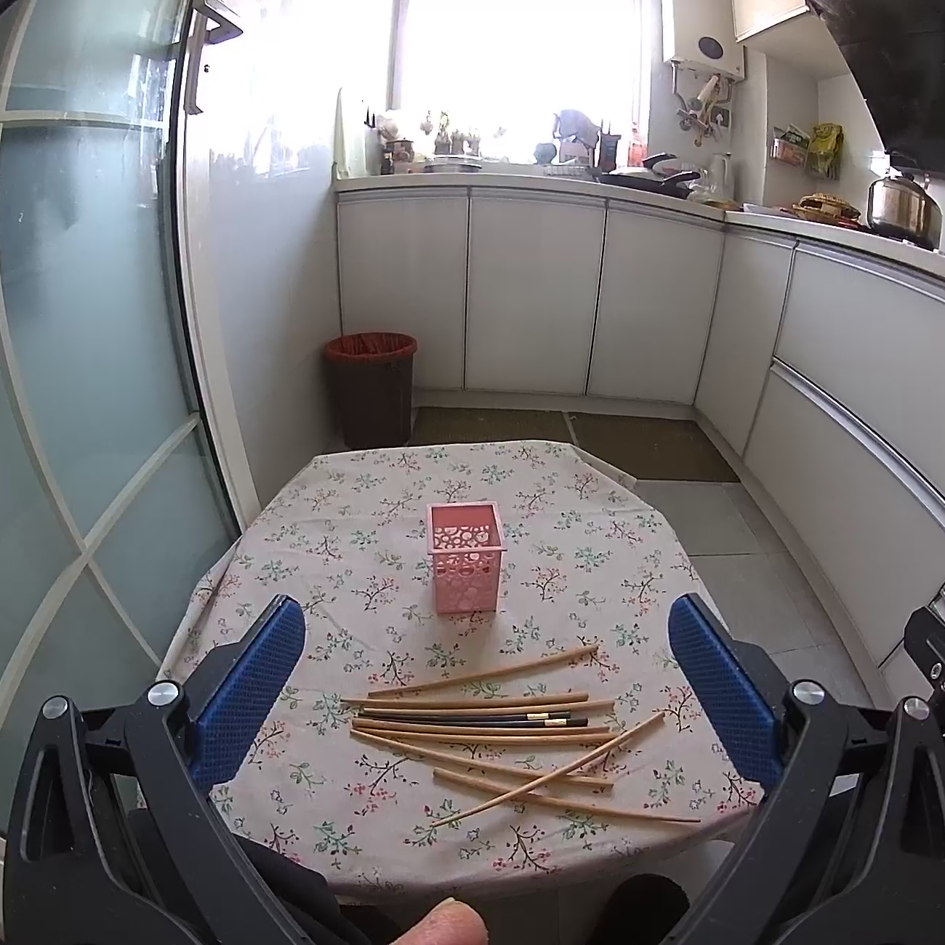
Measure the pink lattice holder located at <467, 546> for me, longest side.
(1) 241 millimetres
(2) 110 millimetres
(2)
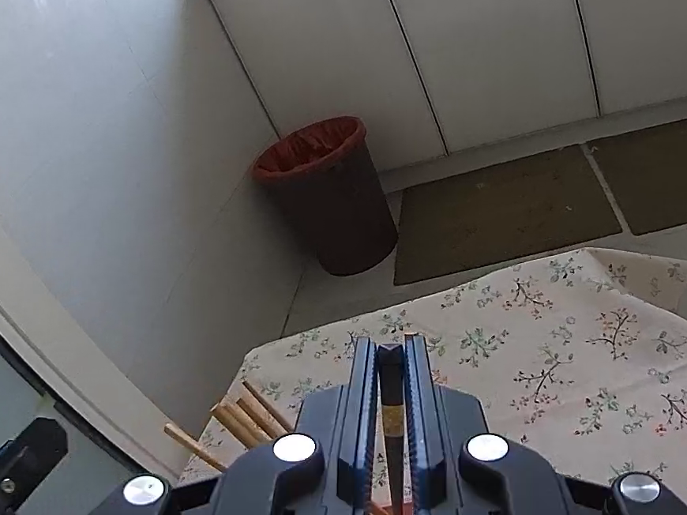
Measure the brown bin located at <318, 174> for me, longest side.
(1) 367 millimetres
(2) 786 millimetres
(1)
